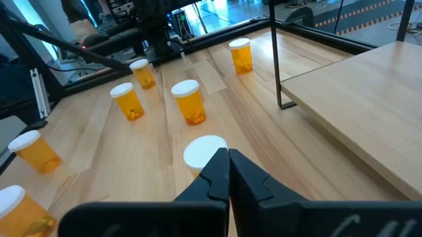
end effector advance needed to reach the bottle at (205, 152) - 8.7 centimetres
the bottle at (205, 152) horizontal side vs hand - left
